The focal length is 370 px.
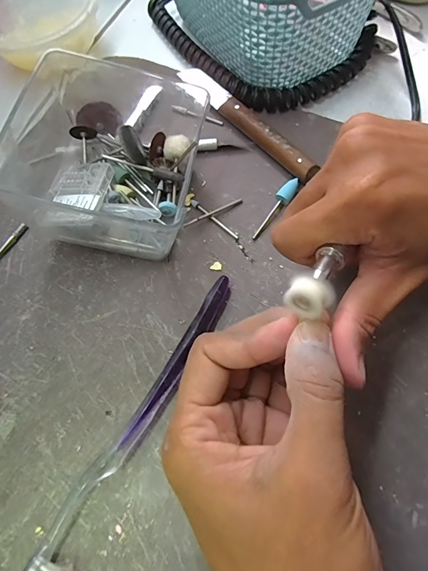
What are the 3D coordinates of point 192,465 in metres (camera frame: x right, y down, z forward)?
(-0.008, 0.066, 0.145)

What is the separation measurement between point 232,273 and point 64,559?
160mm

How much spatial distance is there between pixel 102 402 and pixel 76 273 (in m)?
0.080

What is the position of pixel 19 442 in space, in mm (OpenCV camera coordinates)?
(-101, 80, 202)

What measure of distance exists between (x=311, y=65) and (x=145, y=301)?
0.679ft

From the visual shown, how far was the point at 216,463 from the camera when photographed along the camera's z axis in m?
0.143

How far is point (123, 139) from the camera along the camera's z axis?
218 millimetres

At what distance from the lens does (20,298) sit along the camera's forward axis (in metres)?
0.230

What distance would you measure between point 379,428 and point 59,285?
0.197 m

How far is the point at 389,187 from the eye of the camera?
14.1 cm

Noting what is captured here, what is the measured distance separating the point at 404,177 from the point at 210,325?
12.1 cm

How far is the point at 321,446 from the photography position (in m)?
0.126

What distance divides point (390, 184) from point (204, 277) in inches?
4.72

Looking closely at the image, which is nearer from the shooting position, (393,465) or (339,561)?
(339,561)

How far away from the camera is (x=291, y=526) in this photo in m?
0.122

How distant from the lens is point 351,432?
193 millimetres

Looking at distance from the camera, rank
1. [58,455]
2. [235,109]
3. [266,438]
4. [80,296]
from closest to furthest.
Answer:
[266,438] → [58,455] → [80,296] → [235,109]

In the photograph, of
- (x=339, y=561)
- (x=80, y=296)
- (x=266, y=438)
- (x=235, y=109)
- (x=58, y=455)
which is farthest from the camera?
(x=235, y=109)

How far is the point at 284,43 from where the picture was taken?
0.228m

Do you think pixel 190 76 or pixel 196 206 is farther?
pixel 190 76

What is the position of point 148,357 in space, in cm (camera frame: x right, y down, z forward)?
(-3.7, 3.9, 21.4)

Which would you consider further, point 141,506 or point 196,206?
point 196,206

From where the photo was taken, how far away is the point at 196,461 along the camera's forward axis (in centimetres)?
14.4
